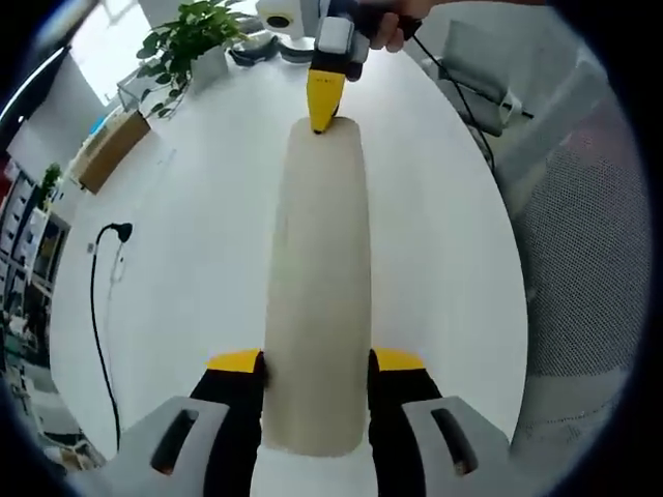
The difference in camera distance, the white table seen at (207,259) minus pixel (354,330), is 13 cm.
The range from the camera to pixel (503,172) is 22 cm.
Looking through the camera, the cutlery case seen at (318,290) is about 10 cm away.
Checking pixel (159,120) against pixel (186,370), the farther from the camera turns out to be pixel (159,120).
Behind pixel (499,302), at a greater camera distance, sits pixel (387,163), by 8 cm.
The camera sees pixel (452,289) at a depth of 19 cm.
